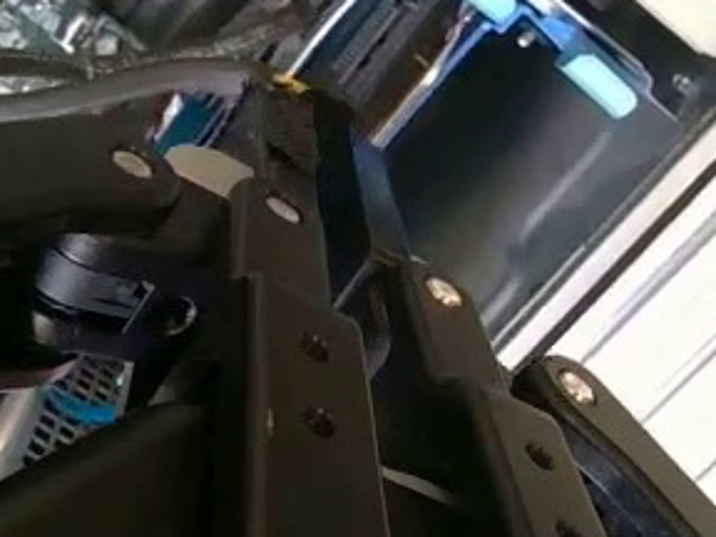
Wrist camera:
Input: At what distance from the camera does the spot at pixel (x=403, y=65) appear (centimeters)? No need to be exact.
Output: 20 centimeters.
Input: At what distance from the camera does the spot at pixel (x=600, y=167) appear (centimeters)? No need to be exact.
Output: 23 centimeters.
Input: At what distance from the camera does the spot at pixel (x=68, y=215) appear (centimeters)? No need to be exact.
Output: 10 centimeters.
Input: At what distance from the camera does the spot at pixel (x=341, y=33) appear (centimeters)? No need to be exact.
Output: 20 centimeters.
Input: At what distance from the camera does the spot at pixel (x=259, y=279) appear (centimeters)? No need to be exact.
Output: 10 centimeters.
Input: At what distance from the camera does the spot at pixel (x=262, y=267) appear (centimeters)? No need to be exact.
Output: 11 centimeters.
